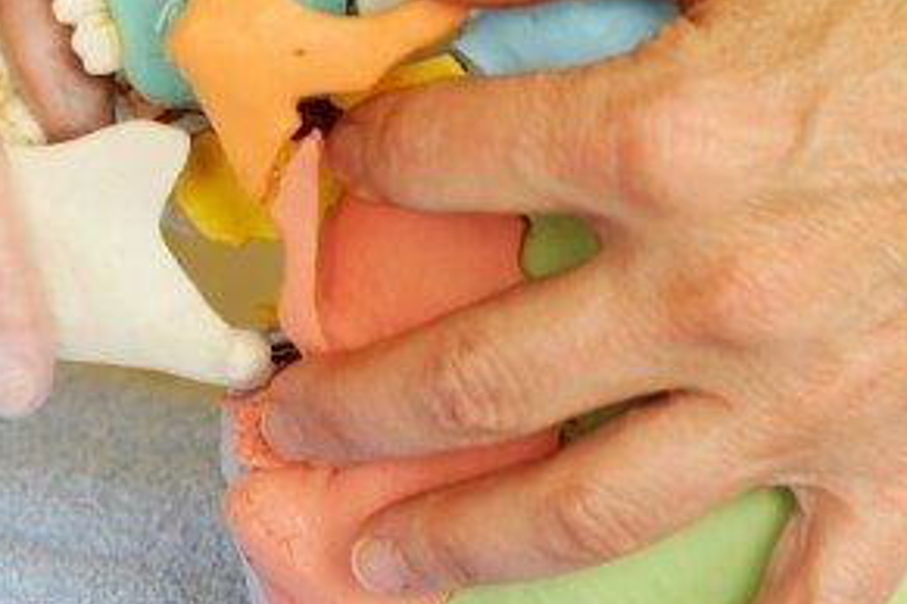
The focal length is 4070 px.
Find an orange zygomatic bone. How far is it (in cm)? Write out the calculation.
Pixel: (282, 51)
Endpoints: (172, 63), (462, 23)
Span in the image = sqrt((462 - 172)^2 + (63 - 23)^2) = 293 px
True span: about 4.6 cm
Distance from the camera = focal length * true span / span in the image = 4070 * 4.6 / 293 = 63.9 cm
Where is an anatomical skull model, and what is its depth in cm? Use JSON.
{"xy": [241, 157], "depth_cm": 64.9}
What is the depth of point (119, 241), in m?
0.670
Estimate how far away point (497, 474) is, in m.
0.631
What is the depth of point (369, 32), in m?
0.635
